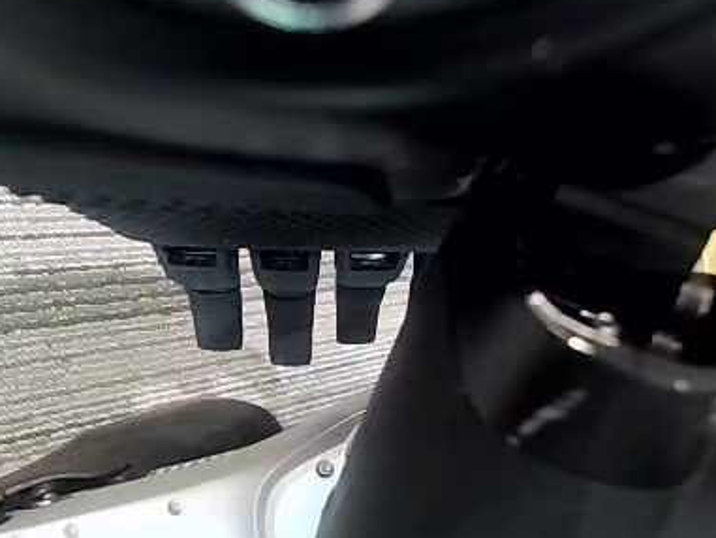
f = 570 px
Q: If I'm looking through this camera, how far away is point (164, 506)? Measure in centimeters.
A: Around 17.1 centimeters.
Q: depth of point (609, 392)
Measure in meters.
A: Point (609, 392) sits about 0.049 meters away.
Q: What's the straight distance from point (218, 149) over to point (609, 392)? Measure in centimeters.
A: Just about 4.2 centimeters.
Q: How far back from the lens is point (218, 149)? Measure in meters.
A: About 0.055 meters.
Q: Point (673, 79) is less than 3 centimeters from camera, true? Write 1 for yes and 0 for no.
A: 0
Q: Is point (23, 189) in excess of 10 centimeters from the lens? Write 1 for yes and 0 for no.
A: 0
